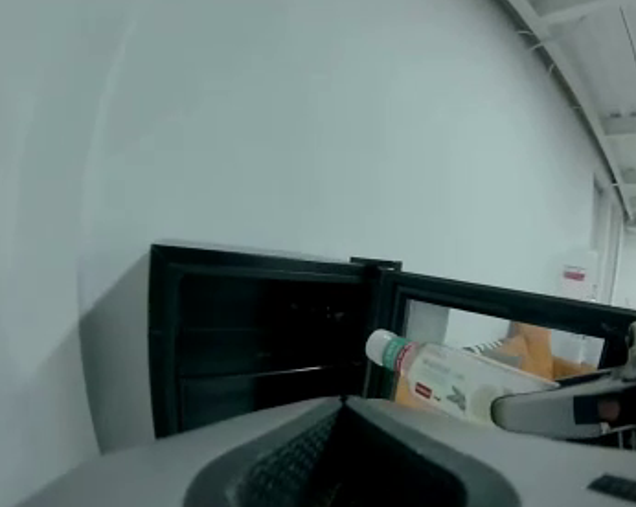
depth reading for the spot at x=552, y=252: 171.6cm.
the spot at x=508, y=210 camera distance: 133.1cm.
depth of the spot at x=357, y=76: 82.5cm.
